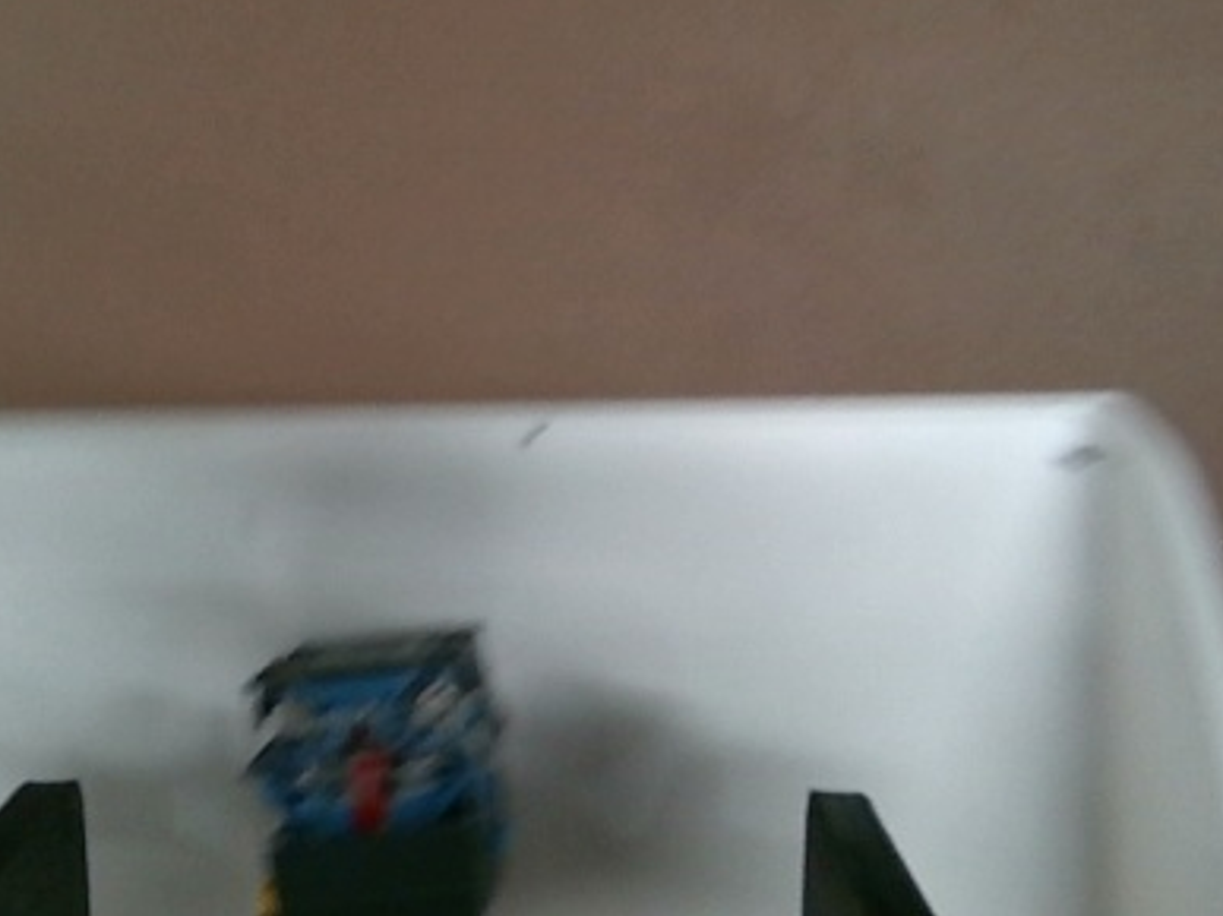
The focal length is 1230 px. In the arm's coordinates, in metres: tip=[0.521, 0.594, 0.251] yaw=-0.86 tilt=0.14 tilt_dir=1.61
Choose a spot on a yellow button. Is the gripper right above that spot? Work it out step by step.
Yellow button: at (270, 904)
Spot straight below the gripper: (523, 652)
Error right in the picture ≈ -0.046 m
Error up in the picture ≈ -0.043 m
Picture right, in the arm's axes = (cos(yaw), sin(yaw)) = (cos(-0.86), sin(-0.86)) = (0.652, -0.758)
Picture up, in the arm's axes = (-sin(yaw), cos(yaw)) = (0.758, 0.652)
Move = error right × picture right + error up × picture up = -0.046 × (0.652, -0.758) + (-0.043) × (0.758, 0.652) = (-0.063, 0.007) m
Target = tip + move = (0.521, 0.594) + (-0.063, 0.007) = (0.458, 0.601) m
Distance to move = √((-0.063)² + 0.007²) = 0.063 m
Lined up (within 0.02 m)? 0.063 ≥ 0.02, so no
